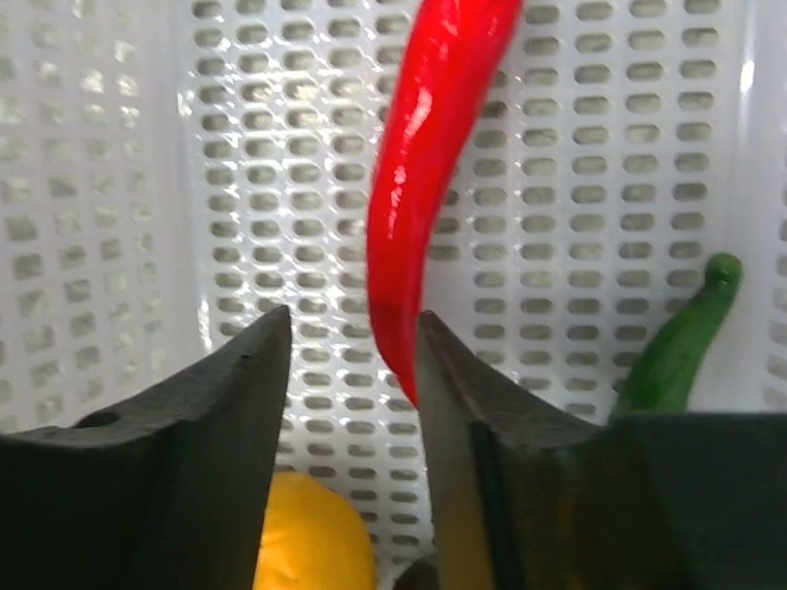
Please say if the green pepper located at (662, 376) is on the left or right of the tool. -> Right, I think.
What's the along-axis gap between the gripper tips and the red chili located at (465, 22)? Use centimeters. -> 6.1 centimeters along the approach axis.
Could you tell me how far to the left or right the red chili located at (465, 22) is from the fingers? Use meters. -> 0.031 meters right.
